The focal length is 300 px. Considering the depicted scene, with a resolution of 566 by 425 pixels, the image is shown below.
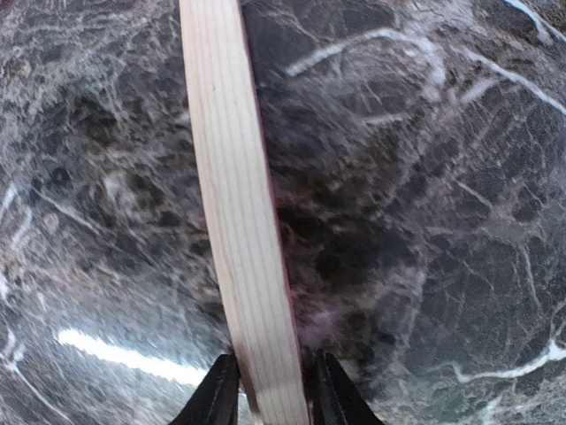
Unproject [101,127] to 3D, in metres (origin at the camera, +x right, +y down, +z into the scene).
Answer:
(-0.064, -0.031, 0.096)

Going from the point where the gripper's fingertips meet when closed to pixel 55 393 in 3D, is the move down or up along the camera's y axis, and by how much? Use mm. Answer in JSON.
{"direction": "down", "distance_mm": 38}

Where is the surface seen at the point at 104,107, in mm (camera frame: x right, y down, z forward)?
(-63, -39, 95)

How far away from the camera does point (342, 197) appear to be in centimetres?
9.2

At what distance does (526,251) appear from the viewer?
0.291ft

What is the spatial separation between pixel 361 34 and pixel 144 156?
3.33 inches

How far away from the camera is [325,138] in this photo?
0.300 feet

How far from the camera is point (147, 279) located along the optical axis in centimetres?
9.7

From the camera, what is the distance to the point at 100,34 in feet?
0.307

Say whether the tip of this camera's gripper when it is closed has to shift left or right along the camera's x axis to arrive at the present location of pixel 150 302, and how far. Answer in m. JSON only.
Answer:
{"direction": "left", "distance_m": 0.044}

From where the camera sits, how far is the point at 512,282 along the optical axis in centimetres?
9.0

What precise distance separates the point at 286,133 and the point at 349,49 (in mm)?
37

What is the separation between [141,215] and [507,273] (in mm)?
135

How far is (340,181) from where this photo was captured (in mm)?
92

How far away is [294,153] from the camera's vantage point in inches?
3.63

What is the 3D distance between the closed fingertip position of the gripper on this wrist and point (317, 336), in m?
0.018

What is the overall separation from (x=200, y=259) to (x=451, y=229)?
84mm

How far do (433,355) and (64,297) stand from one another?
14.6 centimetres

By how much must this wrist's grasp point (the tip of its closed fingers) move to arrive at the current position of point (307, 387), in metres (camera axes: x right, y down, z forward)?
(0.011, 0.010, 0.002)

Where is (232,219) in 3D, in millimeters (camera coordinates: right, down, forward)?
(-12, 2, 83)

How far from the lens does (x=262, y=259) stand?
83 mm

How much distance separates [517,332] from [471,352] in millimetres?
24
